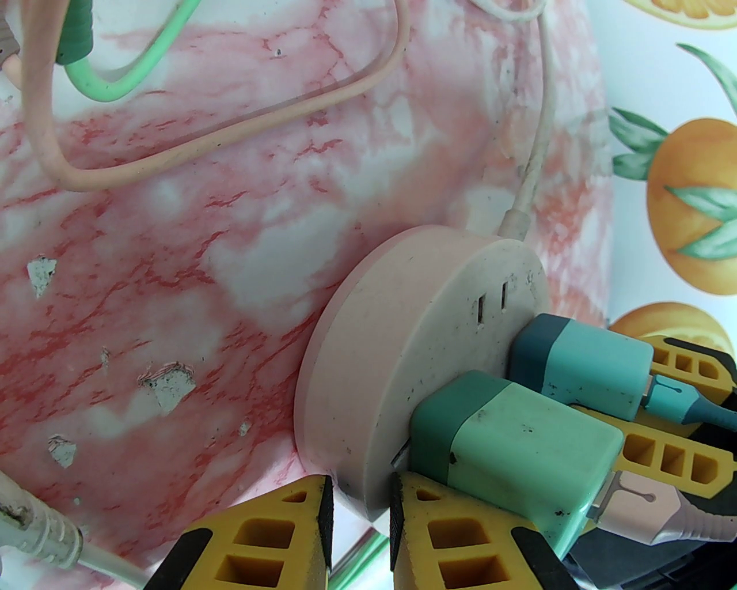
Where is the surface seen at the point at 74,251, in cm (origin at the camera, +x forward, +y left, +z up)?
(5.6, 5.2, 0.8)

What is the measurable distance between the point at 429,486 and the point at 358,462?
17 millimetres

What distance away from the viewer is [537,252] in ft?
0.69

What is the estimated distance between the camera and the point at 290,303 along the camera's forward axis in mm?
94

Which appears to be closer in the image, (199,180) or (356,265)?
(199,180)

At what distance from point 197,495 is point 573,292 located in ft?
1.03

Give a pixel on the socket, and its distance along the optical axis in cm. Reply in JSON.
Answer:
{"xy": [403, 323], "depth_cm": 8.1}

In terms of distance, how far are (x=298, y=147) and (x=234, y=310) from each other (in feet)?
0.13

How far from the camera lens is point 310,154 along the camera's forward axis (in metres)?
0.09

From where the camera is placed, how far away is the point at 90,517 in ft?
0.20

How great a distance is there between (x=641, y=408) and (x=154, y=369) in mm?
127

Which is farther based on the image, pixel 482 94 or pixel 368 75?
pixel 482 94

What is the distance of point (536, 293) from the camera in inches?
4.72

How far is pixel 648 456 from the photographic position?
0.07m

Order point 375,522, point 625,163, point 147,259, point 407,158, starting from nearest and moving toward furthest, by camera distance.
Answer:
1. point 147,259
2. point 375,522
3. point 407,158
4. point 625,163

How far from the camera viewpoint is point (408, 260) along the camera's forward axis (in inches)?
3.67

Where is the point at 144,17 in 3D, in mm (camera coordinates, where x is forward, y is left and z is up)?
(52, 43, 57)

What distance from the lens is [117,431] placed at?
0.07m
